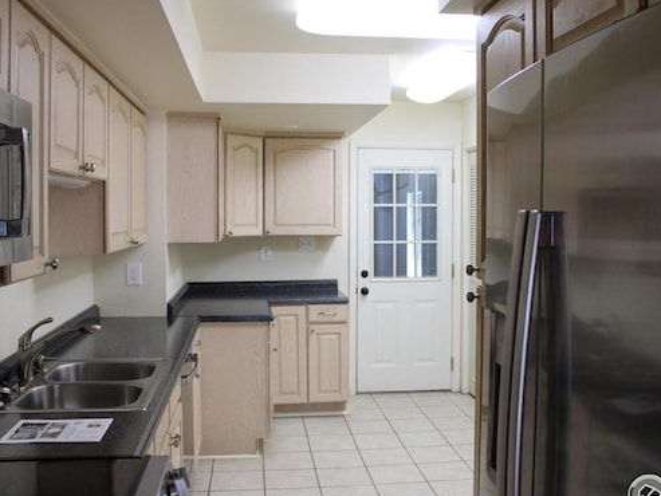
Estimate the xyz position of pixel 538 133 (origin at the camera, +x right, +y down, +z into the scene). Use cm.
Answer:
(34, -19, 106)

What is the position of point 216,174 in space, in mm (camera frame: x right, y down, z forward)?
(-709, -455, 4164)

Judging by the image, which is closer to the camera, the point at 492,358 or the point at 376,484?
the point at 492,358

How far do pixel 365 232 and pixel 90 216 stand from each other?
2837 mm

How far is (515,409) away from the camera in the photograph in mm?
980

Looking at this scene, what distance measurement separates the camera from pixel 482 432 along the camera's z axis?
1636mm

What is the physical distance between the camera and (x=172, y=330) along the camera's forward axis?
3.51 meters

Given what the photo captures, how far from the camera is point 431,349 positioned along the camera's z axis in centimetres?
545

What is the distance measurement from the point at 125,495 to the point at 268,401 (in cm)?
260

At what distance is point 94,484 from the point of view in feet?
5.05

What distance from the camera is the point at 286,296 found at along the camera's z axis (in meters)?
5.00

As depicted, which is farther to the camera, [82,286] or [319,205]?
[319,205]

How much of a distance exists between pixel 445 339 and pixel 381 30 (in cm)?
300

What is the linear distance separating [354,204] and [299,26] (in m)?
2.45

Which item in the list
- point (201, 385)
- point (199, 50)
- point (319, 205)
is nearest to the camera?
point (199, 50)

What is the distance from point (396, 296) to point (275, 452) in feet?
5.94

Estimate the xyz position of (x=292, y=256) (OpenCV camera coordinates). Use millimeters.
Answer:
(-301, 71, 5342)

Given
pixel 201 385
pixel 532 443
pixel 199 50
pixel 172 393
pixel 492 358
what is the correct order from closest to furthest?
pixel 532 443
pixel 492 358
pixel 172 393
pixel 199 50
pixel 201 385

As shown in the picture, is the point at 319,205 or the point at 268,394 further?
the point at 319,205

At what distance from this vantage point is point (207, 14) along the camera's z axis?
304cm

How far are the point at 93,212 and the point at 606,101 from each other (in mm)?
2484

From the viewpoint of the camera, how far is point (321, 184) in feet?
16.2

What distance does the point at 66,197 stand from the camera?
2963 millimetres
